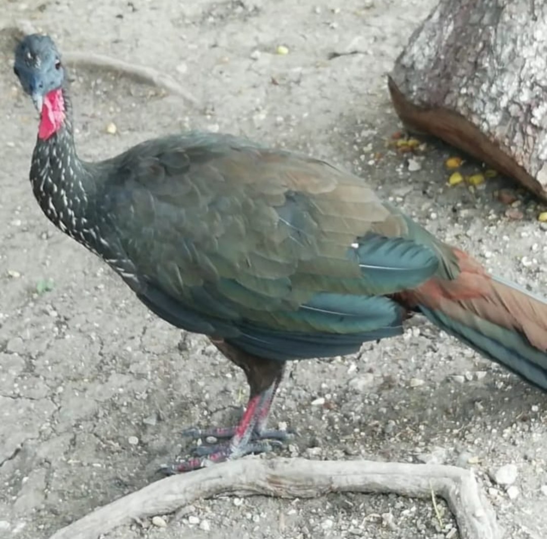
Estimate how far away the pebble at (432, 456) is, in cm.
314.1
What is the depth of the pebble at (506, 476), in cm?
299.8
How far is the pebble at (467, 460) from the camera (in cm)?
309.4
